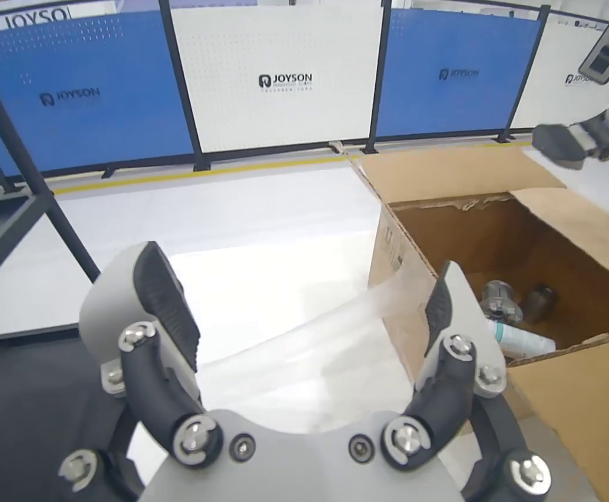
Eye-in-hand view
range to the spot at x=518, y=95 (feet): 8
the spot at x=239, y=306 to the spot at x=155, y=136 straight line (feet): 7
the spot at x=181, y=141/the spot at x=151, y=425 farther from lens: spot at x=181, y=141
